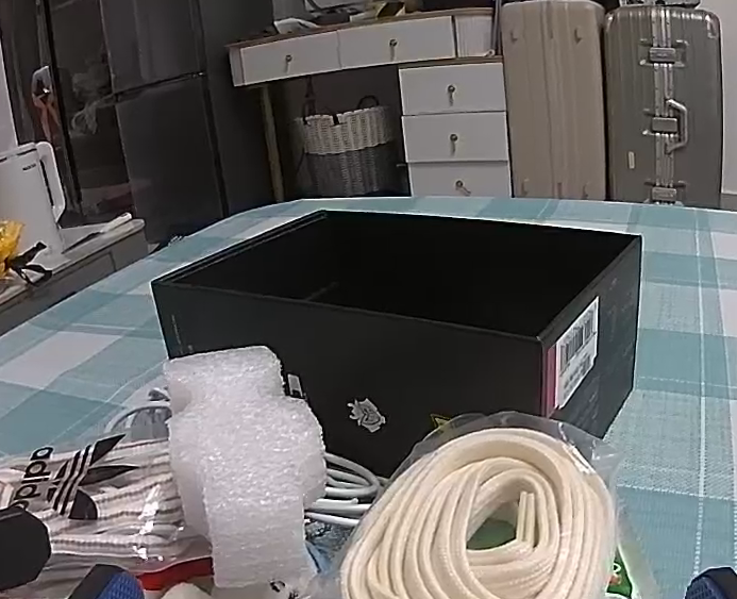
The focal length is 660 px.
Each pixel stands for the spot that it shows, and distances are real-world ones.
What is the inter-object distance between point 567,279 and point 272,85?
232.0 cm

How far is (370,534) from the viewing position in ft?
0.497

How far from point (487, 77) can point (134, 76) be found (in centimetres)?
144.1

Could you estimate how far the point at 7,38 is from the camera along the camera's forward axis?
276.9 centimetres

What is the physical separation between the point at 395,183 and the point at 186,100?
88.1cm

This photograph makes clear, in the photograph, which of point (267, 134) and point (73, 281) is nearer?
point (73, 281)

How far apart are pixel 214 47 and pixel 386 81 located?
669mm

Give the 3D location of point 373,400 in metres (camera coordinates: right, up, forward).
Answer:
(0.002, -0.033, 0.212)

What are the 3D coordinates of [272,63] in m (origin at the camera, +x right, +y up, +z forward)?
(-0.347, 0.850, 2.222)

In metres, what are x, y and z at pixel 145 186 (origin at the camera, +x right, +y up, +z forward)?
(-0.946, 0.497, 2.647)

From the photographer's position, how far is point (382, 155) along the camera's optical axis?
89.02 inches

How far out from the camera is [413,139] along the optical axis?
2118mm

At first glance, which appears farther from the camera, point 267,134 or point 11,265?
point 267,134

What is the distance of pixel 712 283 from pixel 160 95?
2.436m

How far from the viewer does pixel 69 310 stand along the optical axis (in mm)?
501

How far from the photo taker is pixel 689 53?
5.258ft

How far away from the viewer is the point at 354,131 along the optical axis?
7.200 ft

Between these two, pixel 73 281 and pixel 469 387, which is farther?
pixel 73 281

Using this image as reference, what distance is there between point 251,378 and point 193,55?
2412mm

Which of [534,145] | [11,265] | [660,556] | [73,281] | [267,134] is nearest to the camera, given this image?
[660,556]

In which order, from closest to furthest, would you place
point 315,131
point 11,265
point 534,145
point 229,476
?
point 229,476 < point 11,265 < point 534,145 < point 315,131

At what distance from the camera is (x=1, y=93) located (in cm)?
287.2

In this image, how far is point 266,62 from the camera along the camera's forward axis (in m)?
2.230
